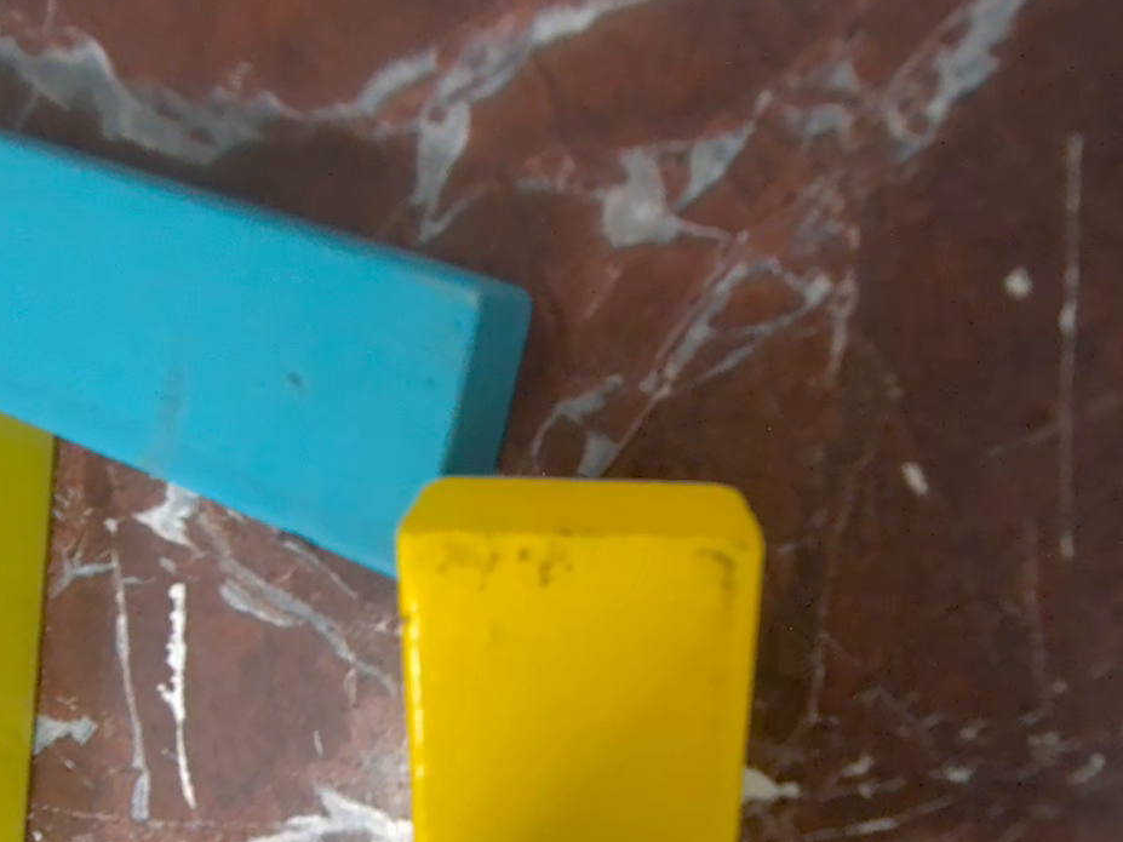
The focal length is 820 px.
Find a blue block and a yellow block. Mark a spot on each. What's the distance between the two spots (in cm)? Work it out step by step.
Blue block: at (246, 351), depth ≈ 8.5 cm
Yellow block: at (513, 605), depth ≈ 6.5 cm
Offset in the image plane ≈ 3.6 cm
Depth offset = 8.5 - 6.5 = 2.0 cm
Total distance = √(offset in the image plane² + depth offset²) = √(3.6² + 2.0²) = 4.1 cm
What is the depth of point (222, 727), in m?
0.115
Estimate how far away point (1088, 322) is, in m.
0.074
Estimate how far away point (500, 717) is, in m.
0.068
